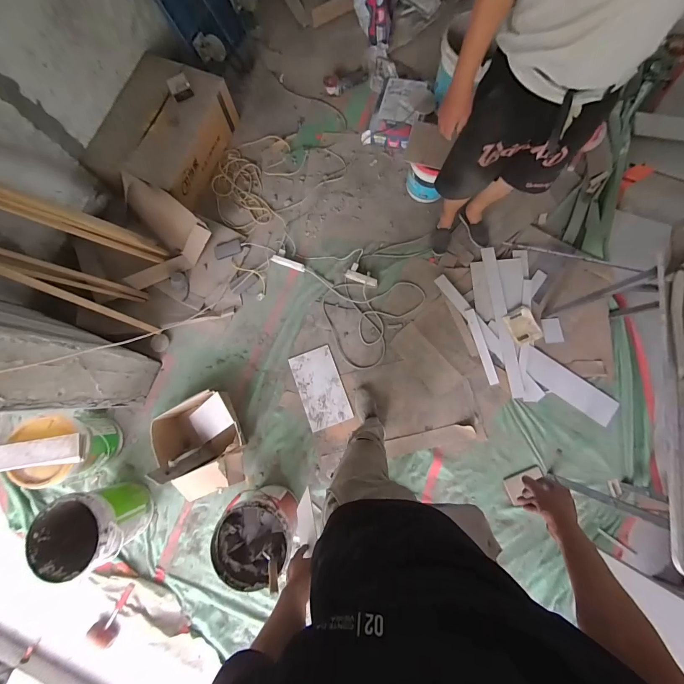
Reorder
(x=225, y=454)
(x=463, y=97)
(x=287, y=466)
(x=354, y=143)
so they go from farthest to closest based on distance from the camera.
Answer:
(x=354, y=143) > (x=287, y=466) > (x=225, y=454) > (x=463, y=97)

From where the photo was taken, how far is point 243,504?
1.27 metres

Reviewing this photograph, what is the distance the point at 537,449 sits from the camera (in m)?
1.60

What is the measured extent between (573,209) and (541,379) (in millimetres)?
976

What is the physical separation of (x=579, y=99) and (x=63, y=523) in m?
2.36

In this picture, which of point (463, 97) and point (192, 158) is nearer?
point (463, 97)

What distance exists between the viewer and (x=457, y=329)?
167.3 centimetres

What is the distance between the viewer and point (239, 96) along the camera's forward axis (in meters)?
1.98

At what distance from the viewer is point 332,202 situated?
1848mm

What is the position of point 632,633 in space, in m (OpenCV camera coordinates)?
(0.426, 0.426, 0.461)

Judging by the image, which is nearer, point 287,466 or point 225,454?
point 225,454

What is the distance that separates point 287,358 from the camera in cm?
168.8

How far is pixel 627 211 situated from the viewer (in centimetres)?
190.5

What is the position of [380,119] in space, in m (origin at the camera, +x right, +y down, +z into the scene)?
(0.222, -1.289, 1.827)

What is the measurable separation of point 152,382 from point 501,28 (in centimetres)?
198.8

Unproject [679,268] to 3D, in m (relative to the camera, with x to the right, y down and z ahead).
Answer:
(1.007, -0.221, 0.940)

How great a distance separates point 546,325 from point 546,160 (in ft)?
3.02

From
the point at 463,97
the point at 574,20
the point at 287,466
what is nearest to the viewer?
the point at 574,20

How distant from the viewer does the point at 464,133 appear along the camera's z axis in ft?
3.51

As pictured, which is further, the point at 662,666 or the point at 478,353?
the point at 478,353

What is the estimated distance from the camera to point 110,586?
4.932 ft

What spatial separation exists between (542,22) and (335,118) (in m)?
1.46

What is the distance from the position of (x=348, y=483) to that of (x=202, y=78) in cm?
217.4
